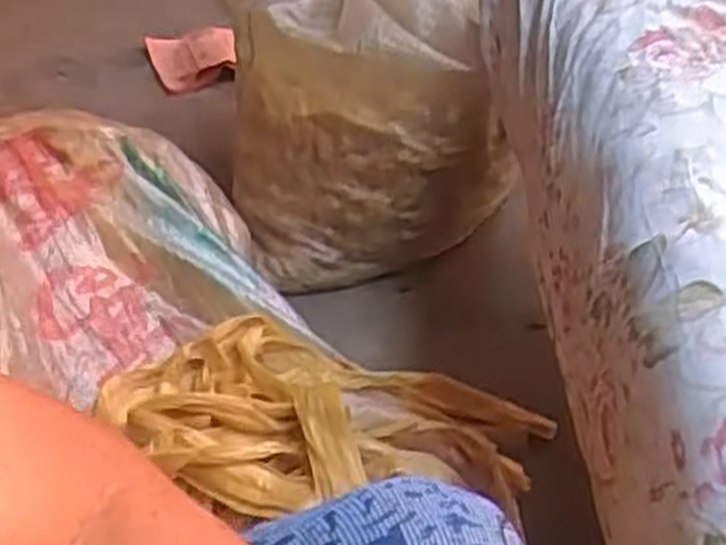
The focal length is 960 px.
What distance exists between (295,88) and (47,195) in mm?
280

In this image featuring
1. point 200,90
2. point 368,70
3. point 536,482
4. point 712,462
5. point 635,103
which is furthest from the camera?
point 200,90

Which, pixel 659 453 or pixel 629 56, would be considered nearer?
pixel 659 453

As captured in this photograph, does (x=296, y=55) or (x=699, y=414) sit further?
(x=296, y=55)

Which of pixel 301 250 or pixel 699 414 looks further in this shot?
pixel 301 250

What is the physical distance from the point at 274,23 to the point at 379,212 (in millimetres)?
230

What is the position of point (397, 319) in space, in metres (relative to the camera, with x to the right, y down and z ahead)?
(0.037, 0.050, 1.049)

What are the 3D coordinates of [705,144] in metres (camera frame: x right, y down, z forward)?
(0.219, -0.082, 0.616)

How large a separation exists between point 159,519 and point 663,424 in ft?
1.00

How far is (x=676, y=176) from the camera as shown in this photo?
60.4 cm

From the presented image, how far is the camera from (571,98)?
756 millimetres

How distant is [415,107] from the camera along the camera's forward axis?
3.250ft

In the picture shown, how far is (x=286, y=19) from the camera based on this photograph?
999 mm

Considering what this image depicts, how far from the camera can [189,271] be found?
0.91 metres

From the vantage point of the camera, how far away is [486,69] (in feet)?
3.15

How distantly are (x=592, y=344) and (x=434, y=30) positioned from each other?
0.53 meters

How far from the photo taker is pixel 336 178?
1.02 metres

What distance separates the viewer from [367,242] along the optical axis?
1027mm

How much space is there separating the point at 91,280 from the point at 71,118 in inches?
6.89

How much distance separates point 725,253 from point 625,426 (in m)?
0.11

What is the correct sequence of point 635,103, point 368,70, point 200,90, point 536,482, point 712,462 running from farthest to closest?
1. point 200,90
2. point 368,70
3. point 536,482
4. point 635,103
5. point 712,462

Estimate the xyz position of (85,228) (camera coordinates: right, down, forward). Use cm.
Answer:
(-25.7, -4.1, 87.9)

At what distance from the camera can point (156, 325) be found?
878mm
